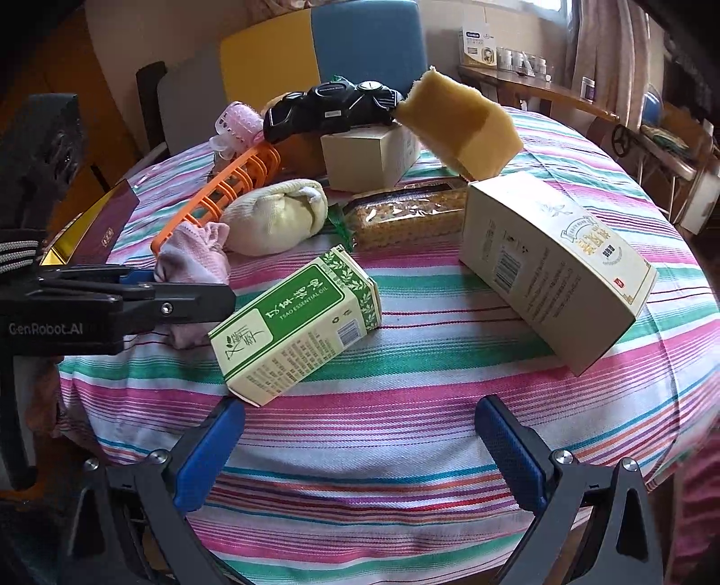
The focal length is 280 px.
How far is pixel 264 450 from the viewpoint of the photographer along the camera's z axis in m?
0.105

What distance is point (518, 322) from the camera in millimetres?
121

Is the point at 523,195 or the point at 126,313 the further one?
the point at 523,195

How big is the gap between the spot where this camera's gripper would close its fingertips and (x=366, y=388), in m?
0.017

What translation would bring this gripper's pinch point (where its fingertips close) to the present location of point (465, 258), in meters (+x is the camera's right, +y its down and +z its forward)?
(0.058, -0.068, 0.013)

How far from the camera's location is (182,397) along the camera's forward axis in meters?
0.121

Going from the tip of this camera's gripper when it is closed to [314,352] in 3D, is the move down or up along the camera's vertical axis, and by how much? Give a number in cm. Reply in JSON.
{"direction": "up", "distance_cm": 2.2}

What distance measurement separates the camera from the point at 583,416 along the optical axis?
3.52 inches

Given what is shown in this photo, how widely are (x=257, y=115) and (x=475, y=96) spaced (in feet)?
0.635

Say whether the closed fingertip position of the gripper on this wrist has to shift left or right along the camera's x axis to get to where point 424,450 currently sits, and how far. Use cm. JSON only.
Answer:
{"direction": "right", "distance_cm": 2.4}

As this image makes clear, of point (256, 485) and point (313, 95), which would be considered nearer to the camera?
point (256, 485)

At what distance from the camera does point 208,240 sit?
0.423 ft

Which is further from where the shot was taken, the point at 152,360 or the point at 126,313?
the point at 152,360

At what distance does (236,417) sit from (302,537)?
73 mm

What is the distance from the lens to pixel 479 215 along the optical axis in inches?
4.61

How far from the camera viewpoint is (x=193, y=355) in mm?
134

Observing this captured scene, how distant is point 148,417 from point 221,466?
7.9 cm

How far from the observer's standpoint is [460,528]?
90 mm

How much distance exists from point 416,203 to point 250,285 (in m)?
0.114

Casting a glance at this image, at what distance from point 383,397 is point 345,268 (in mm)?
55

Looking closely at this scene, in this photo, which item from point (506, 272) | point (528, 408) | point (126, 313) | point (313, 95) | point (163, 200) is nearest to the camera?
point (126, 313)

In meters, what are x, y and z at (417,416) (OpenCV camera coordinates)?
(0.023, 0.040, 0.105)

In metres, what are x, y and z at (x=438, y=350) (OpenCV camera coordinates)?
(0.035, 0.015, 0.119)

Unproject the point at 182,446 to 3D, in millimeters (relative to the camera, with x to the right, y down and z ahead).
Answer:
(-57, 42, 69)

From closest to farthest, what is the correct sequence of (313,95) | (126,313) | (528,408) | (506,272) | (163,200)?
(126,313)
(528,408)
(506,272)
(313,95)
(163,200)

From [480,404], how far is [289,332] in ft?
0.258

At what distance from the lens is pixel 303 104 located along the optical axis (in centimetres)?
16.7
